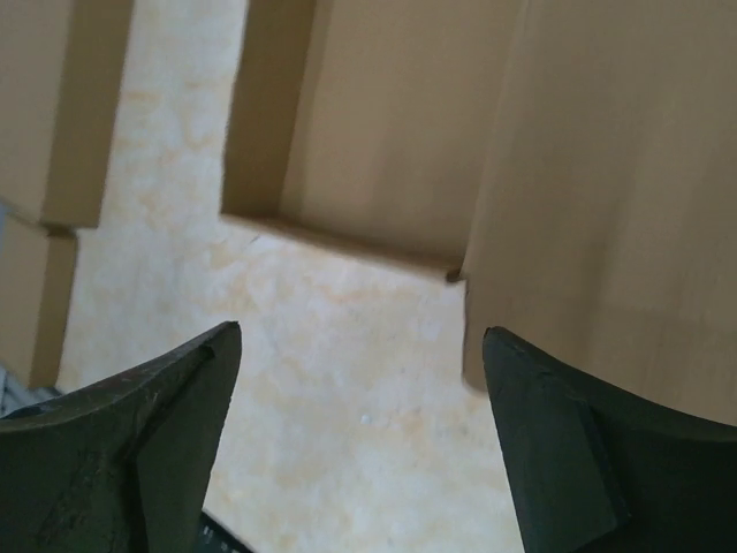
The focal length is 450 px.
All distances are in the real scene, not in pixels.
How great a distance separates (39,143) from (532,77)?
49.7cm

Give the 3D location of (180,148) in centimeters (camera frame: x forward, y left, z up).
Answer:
(44.3, 18.6, 13.0)

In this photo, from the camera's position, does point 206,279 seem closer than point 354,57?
No

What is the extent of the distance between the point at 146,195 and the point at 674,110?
46.0 centimetres

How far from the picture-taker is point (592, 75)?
0.207 meters

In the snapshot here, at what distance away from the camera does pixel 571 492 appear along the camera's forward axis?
0.088 m

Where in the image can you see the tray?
[380, 127]

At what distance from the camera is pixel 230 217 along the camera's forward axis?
13.02 inches

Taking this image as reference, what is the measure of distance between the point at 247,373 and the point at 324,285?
0.116 metres

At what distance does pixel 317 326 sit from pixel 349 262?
5.9 cm

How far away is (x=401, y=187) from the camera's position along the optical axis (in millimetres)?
316

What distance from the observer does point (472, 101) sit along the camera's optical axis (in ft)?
0.946

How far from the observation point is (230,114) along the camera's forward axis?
1.033 feet

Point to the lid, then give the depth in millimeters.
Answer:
(610, 173), 204 millimeters

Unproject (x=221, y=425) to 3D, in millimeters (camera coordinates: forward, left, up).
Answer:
(135, 44, -44)

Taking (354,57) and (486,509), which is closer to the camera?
(486,509)

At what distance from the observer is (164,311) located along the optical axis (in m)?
0.458

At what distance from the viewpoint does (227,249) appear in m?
0.408

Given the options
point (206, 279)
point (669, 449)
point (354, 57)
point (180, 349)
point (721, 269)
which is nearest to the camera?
point (669, 449)
